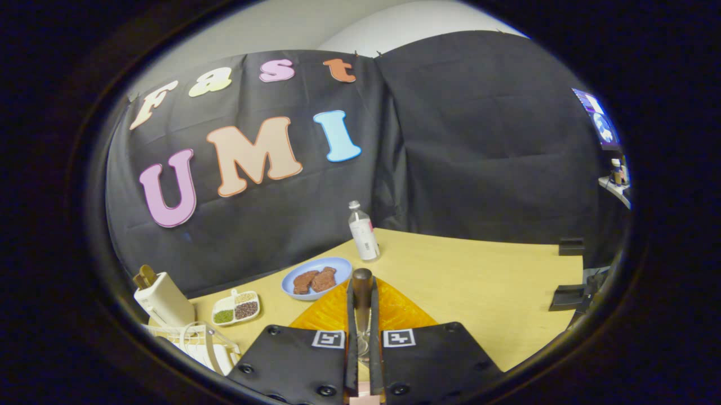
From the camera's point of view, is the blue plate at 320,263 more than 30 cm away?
yes

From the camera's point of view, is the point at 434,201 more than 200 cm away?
no

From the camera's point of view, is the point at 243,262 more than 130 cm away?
no

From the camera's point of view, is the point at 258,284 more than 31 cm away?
yes

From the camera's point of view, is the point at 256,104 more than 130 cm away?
no

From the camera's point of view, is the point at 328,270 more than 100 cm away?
no

